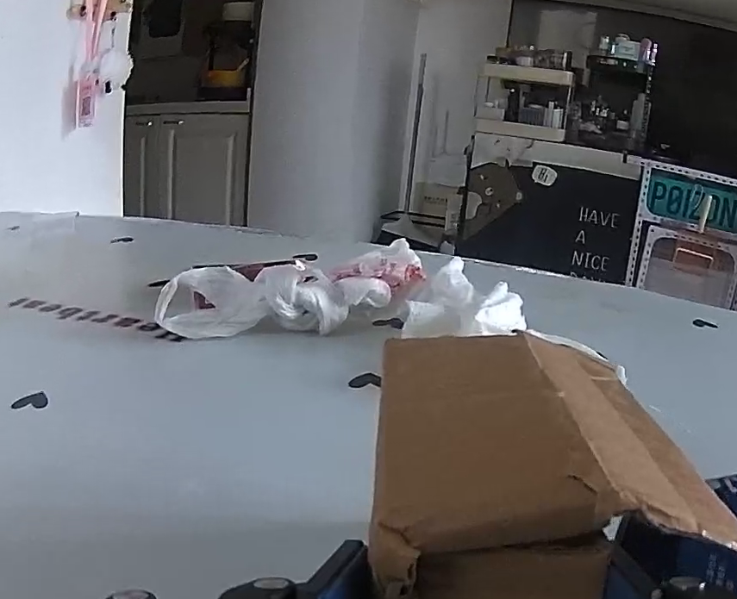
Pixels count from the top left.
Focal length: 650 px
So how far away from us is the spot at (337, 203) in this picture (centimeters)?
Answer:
238.0 cm.
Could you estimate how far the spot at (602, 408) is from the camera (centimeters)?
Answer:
16.4 cm from the camera.
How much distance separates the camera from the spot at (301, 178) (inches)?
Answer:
94.9 in or so.
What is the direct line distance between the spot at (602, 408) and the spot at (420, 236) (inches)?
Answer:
I'd say 96.0 in.
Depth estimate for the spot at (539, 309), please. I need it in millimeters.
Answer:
Estimated at 574 mm.
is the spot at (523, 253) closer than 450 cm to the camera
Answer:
Yes
